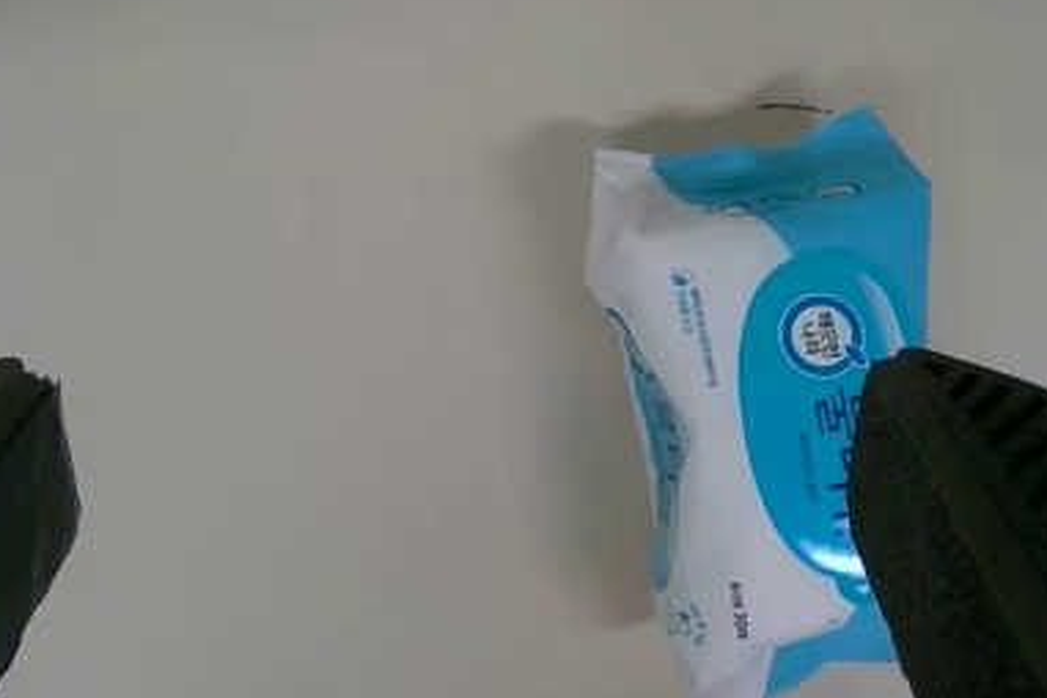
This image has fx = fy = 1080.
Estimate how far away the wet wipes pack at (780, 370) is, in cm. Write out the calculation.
True size ≈ 13.3 cm
Opposite edges: (744, 145), (828, 661)
Apparent size = √((828 − 744)² + (661 − 145)²) = 523 px
Distance from the camera = focal length × true size / apparent size = 1080 × 13.3 / 523 = 27.5 cm
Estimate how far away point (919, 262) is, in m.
0.26
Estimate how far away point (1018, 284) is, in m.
0.32
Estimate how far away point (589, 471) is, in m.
0.29
